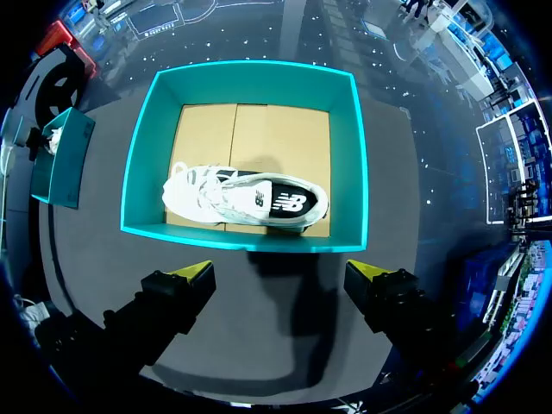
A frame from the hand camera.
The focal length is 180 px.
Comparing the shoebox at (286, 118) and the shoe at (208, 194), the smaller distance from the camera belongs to the shoe.
